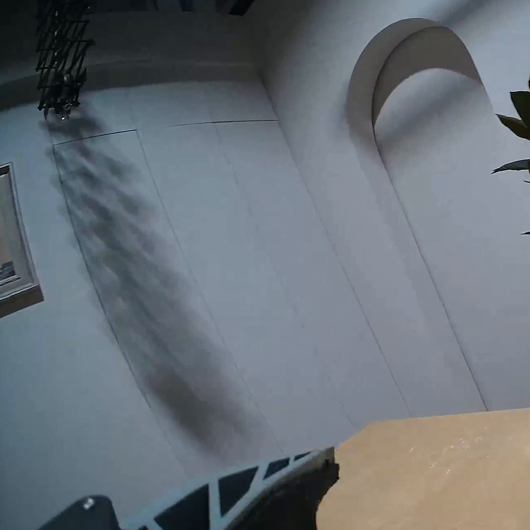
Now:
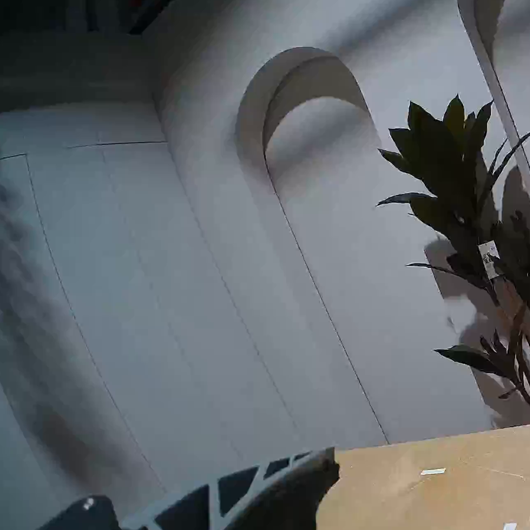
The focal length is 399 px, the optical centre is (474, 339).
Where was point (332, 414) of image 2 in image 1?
[436, 382]
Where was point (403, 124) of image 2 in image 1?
[524, 87]
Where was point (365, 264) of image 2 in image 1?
[473, 236]
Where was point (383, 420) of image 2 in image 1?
[484, 391]
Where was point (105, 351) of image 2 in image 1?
[227, 317]
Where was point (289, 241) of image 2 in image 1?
[399, 215]
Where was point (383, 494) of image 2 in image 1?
[527, 455]
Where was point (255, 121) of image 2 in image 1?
[364, 95]
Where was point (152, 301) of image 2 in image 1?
[272, 271]
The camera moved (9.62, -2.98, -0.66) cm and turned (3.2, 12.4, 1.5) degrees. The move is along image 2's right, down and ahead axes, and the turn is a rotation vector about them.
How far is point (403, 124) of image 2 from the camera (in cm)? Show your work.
Same point in image 1: (524, 87)
Lens distortion: too large to triangulate
Depth by eye ≈ 153.7 cm
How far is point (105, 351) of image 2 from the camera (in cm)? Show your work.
Same point in image 1: (227, 317)
Lens distortion: too large to triangulate
Depth by eye ≈ 147.2 cm
